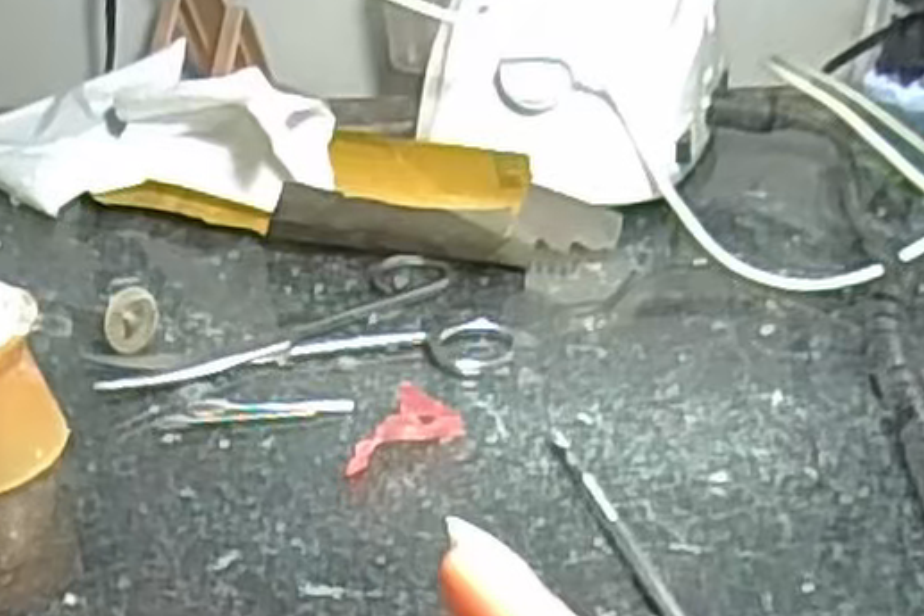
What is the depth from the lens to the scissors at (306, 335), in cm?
45.9
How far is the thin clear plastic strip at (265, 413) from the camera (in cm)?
42.2
